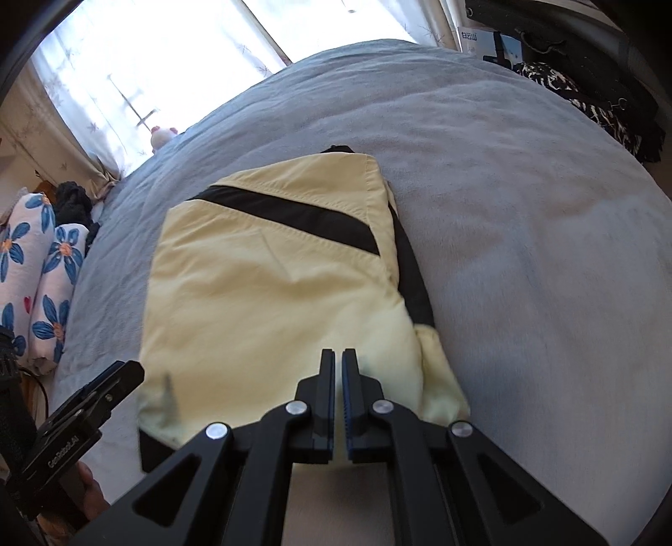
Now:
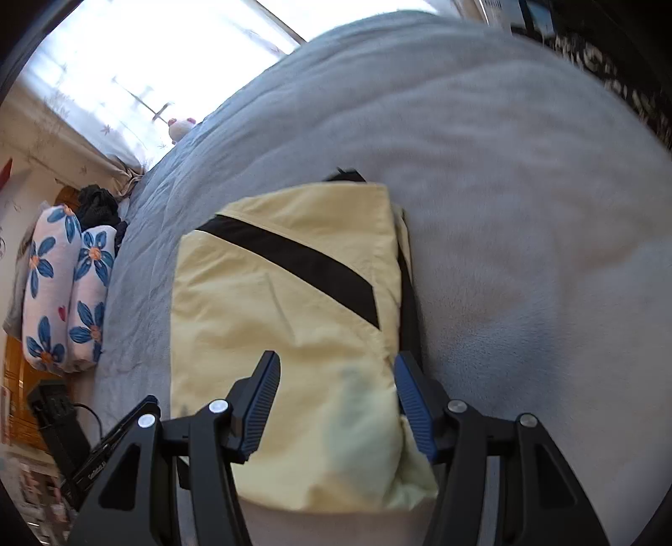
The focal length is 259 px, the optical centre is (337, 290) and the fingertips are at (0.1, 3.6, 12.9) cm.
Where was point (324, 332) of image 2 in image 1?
[321, 269]
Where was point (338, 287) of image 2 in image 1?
[334, 231]
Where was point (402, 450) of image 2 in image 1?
[422, 361]
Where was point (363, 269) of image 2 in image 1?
[358, 214]
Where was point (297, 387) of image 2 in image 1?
[293, 324]
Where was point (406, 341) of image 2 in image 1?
[404, 267]
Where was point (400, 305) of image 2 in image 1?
[395, 241]
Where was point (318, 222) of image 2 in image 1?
[312, 184]
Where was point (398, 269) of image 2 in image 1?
[390, 214]
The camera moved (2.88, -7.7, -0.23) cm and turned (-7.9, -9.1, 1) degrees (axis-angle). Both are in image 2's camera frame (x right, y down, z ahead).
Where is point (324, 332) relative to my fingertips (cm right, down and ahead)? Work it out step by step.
In image 1: (321, 269)
Lens distortion: small
With the camera's turn undone = (321, 269) rotated by (7.9, 9.1, -1) degrees = (362, 232)
Parallax in y = 232 - 332 = -100 px
Pixels from centre = 232 - 290 = -58 px
Depth = (focal length * move down - pixels from centre * move ahead) / parallax = (259 * (-7.7) - (-58) * (-0.23)) / (-100) = (-1994.3 - 13.34) / (-100) = -2007.64 / (-100) = 20.1 cm
Right of the camera = (x - centre x) * depth / focal length = (324 - 337) * 20.1 / 259 = -1.0 cm
Down from the camera = (y - centre y) * depth / focal length = (332 - 290) * 20.1 / 259 = 3.3 cm
Offset = (right, down, depth) - fingertips = (-1.0, 3.3, 20.1) - (0.1, 3.6, 12.9) = (-1.1, -0.3, 7.2) cm
Between the fingers? no
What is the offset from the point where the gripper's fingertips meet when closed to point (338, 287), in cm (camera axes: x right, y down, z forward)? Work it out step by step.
In image 1: (334, 231)
Lens distortion: small
With the camera's turn undone = (334, 231) rotated by (7.9, 9.1, -1) degrees = (375, 191)
Parallax in y = 191 - 287 = -96 px
Pixels from centre = 191 - 290 = -99 px
Depth = (focal length * move down - pixels from centre * move ahead) / parallax = (259 * (-7.7) - (-99) * (-0.23)) / (-96) = (-1994.3 - 22.77) / (-96) = -2017.07 / (-96) = 21.0 cm
Right of the camera = (x - centre x) * depth / focal length = (338 - 337) * 21.0 / 259 = 0.1 cm
Down from the camera = (y - centre y) * depth / focal length = (287 - 290) * 21.0 / 259 = -0.2 cm
Offset = (right, down, depth) - fingertips = (0.1, -0.2, 21.0) - (0.1, 3.6, 12.9) = (0.0, -3.8, 8.1) cm
Between the fingers? no
